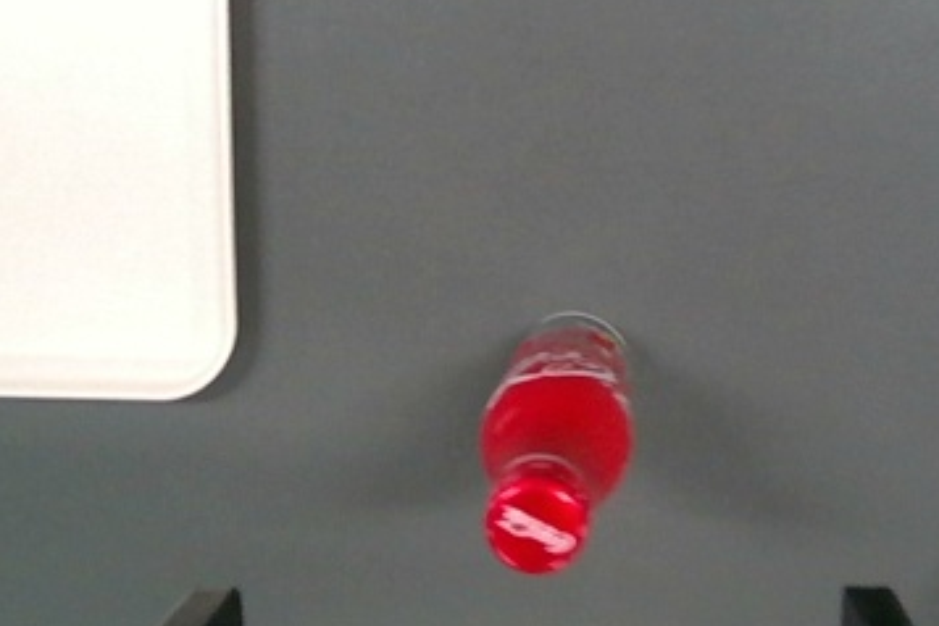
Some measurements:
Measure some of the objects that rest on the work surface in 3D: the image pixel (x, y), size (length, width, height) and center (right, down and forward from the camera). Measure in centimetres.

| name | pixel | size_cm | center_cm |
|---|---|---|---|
| red bottle | [556, 432] | [4.7, 4.2, 17.1] | [3.3, 3.1, 36.4] |

